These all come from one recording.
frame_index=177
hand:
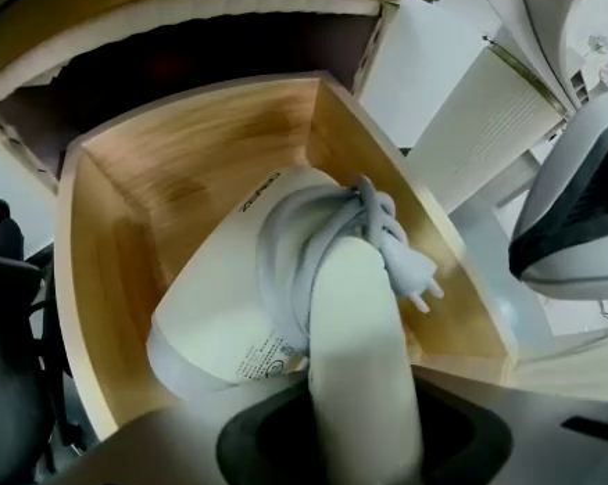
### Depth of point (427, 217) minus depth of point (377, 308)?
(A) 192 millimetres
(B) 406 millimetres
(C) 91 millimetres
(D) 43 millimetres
D

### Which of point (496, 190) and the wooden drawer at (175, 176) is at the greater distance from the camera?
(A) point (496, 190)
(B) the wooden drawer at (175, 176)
A

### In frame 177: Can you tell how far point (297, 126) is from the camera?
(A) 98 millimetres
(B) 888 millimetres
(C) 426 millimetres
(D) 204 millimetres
D

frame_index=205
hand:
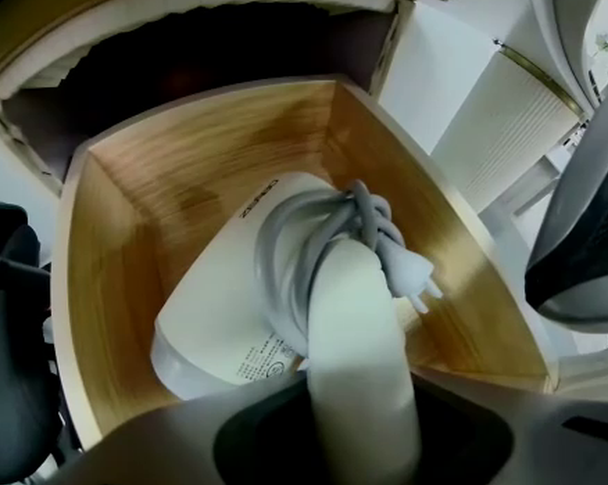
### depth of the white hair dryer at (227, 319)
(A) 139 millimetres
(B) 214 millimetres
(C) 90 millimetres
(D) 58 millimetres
C

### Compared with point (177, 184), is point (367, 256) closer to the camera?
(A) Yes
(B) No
A

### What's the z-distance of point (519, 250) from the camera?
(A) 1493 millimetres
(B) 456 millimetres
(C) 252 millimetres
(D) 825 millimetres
D

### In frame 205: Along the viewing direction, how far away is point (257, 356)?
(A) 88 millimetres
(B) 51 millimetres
A

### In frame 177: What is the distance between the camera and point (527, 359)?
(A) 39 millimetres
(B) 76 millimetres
B

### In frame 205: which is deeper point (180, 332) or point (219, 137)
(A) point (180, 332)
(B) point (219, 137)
B

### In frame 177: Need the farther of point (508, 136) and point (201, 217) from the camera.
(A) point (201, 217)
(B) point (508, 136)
B

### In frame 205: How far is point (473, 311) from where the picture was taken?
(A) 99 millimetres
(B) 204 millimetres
A

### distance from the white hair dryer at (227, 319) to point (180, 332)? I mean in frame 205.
24 millimetres

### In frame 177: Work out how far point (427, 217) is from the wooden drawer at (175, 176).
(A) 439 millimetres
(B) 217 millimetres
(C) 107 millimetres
B

